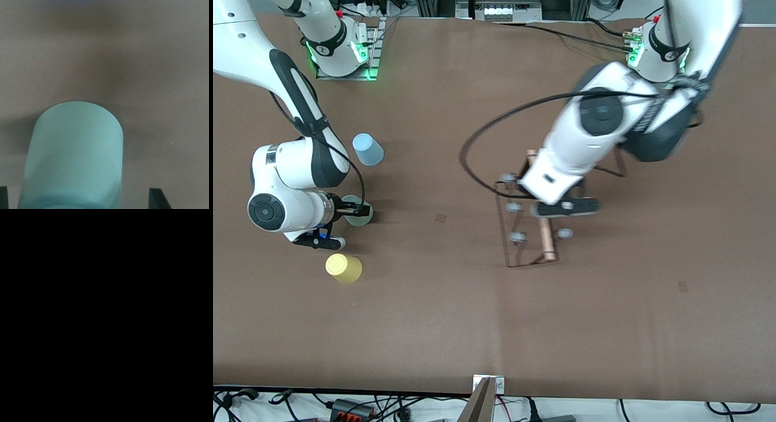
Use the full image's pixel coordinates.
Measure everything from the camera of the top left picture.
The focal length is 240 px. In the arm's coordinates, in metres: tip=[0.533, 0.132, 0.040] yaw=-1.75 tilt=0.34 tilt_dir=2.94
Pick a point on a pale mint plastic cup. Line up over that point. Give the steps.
Pale mint plastic cup: pixel (73, 177)
Going straight down, the gripper lands at: (80, 193)
Error right in the image ~ -0.002 m
Error up in the image ~ 0.037 m
Image right, in the arm's axes = (cos(yaw), sin(yaw)) = (cos(-1.75), sin(-1.75)) = (-0.178, -0.984)
Image up, in the arm's axes = (-sin(yaw), cos(yaw)) = (0.984, -0.178)
Move = error right * image right + error up * image up = -0.002 * (-0.178, -0.984) + 0.037 * (0.984, -0.178) = (0.037, -0.005) m
Goal = tip + move = (0.533, 0.132) + (0.037, -0.005) = (0.570, 0.127) m
Length of the move = sqrt(0.037**2 + (-0.005)**2) = 0.037 m
Lined up before moving (within 0.02 m)? 0.037 >= 0.02, so no
